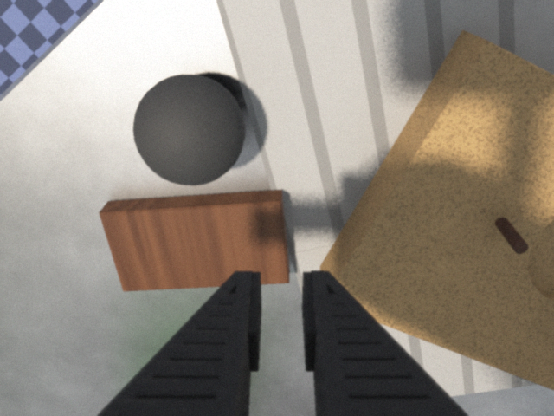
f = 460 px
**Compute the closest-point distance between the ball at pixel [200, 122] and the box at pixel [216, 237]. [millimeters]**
16

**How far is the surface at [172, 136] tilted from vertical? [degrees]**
77

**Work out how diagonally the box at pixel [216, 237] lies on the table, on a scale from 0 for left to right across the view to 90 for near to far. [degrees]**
5

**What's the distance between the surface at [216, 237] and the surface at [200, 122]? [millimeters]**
63

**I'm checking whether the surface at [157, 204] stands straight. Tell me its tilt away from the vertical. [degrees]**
0

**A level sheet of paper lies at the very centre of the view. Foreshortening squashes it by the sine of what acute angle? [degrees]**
62

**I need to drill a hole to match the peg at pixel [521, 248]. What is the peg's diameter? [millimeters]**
5

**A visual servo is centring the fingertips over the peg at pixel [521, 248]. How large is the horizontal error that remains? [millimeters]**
83

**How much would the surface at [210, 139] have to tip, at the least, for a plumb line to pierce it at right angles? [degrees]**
35

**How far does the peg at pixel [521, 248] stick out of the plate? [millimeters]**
18

